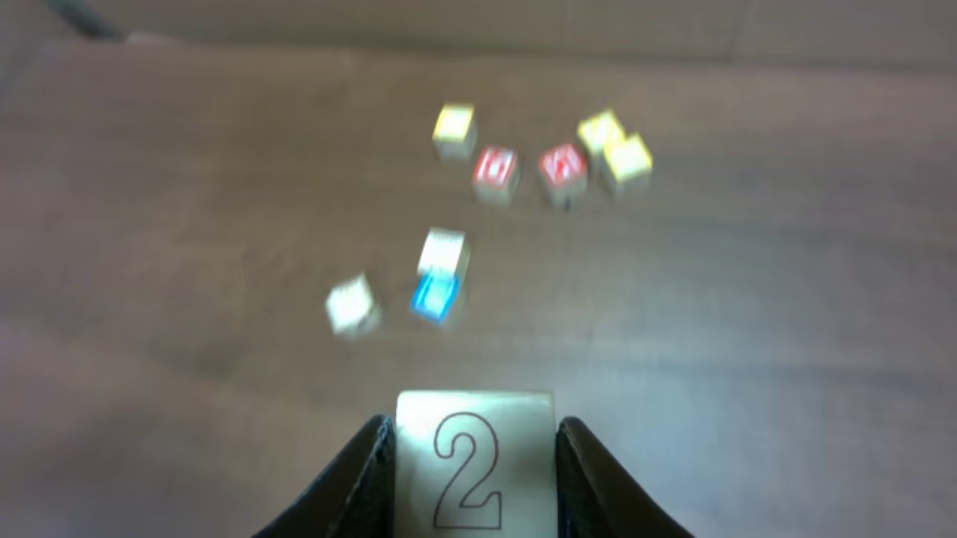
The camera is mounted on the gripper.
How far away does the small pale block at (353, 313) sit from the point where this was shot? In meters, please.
0.377 m.

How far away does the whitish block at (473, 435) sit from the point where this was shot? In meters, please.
0.093 m.

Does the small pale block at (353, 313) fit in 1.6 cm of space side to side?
No.

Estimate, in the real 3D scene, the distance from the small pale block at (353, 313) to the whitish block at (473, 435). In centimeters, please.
30.0 cm.

